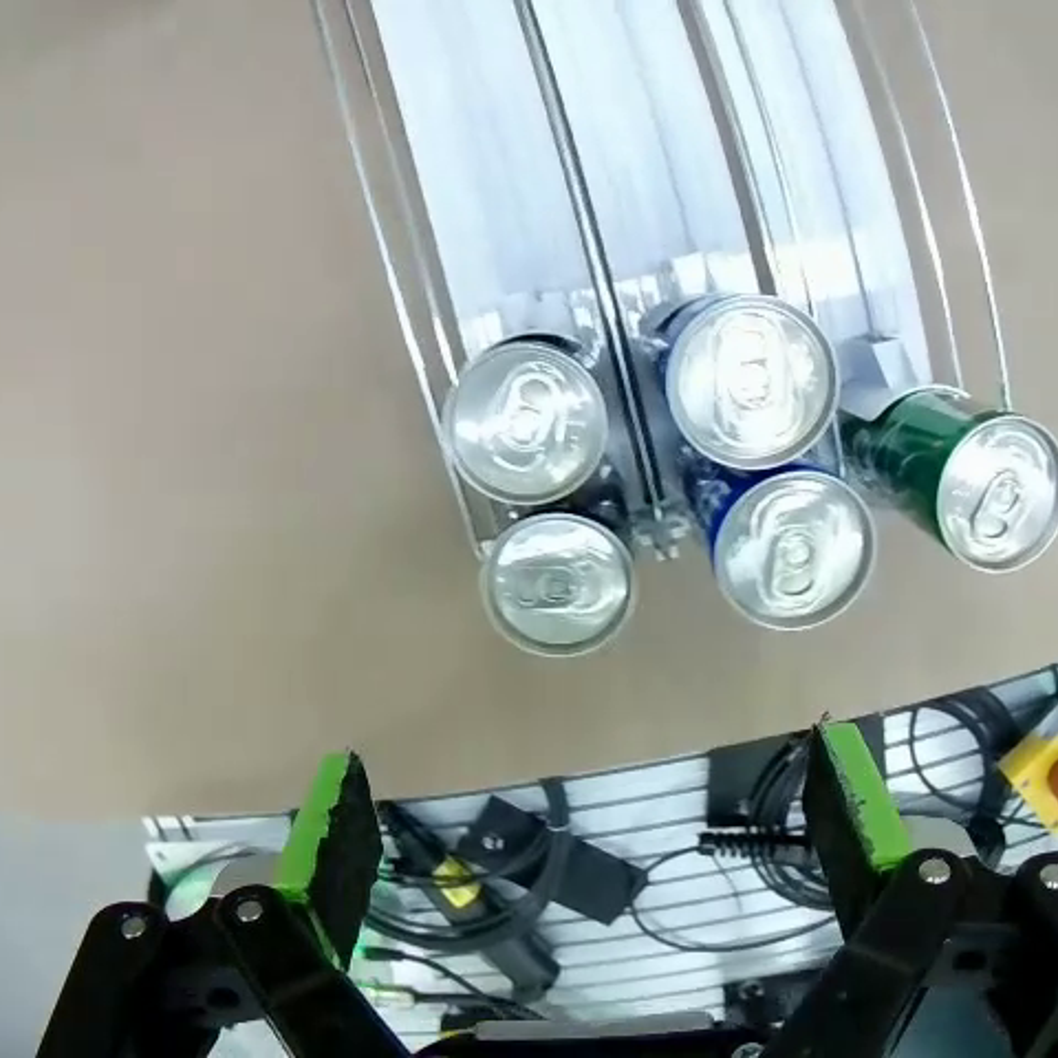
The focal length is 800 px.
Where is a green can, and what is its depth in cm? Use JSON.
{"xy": [973, 472], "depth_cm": 22.5}
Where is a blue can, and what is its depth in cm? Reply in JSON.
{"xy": [790, 534], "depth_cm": 23.6}
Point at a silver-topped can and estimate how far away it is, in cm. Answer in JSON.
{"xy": [525, 424], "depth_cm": 25.2}
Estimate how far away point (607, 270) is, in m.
0.347
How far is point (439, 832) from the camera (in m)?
0.626
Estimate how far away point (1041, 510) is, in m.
0.228
